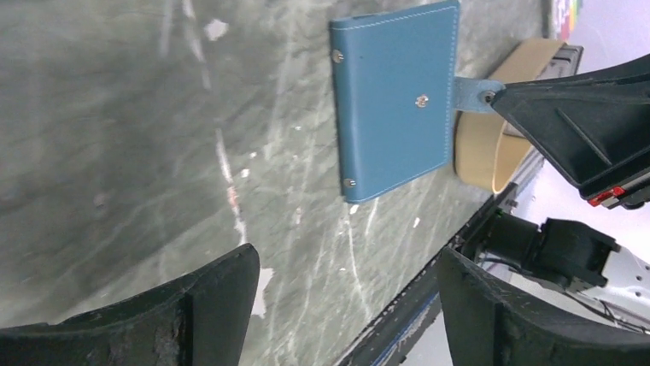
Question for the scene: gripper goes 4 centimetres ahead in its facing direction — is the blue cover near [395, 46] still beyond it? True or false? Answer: true
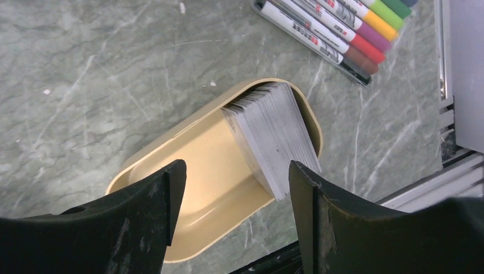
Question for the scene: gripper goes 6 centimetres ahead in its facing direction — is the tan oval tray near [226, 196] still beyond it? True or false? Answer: false
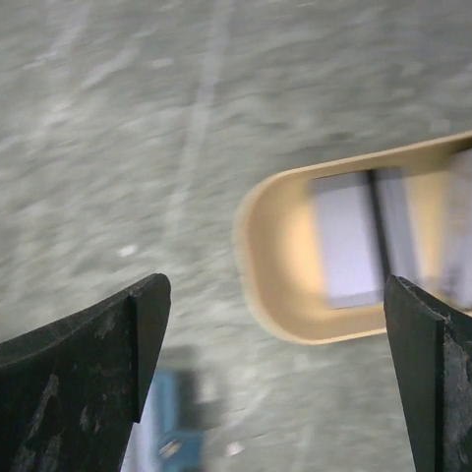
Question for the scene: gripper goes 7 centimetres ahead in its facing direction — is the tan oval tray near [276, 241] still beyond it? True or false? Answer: true
